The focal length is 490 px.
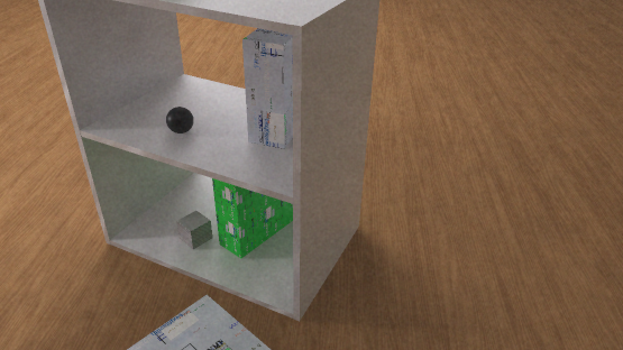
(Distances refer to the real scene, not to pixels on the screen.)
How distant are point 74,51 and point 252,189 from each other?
0.35m

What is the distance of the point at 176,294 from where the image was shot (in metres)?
0.85

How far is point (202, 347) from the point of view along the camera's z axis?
0.76m

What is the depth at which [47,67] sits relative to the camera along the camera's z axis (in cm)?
162.1

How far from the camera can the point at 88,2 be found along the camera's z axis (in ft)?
2.46

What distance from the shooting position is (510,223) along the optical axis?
1.01 meters

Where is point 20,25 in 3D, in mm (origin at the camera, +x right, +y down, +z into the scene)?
(-1142, -591, 1959)

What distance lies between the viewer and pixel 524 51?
1.86m

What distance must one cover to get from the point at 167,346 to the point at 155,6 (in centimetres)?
49.4

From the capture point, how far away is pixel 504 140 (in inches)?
50.79

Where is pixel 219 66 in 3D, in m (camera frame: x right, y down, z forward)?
(-0.310, -0.367, 1.662)

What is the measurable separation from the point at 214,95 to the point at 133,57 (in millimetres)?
153

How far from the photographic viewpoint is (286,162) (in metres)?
0.74

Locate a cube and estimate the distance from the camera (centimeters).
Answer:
[194, 229], 90.0 centimeters

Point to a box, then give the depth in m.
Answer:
(268, 86), 0.714 m

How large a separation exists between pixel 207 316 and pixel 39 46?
143.1cm

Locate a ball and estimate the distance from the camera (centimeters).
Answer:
[180,120], 77.2 centimeters
